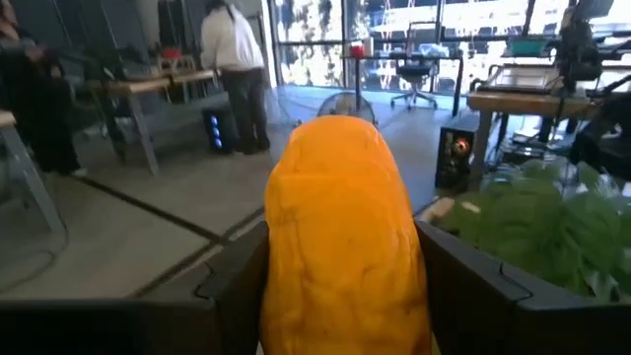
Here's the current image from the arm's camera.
- How far away from the viewer does the point at (348, 100) sit?
- 3.34 meters
- How far away from the viewer does the point at (147, 72) sit?
- 3.17 meters
- How far away from the viewer does the point at (190, 88) sit?
- 3.37 meters
- How far away from the viewer does the point at (87, 27) sit?
- 3.36 meters
- How far away from the viewer does the point at (87, 32) sit?
- 3.37 meters
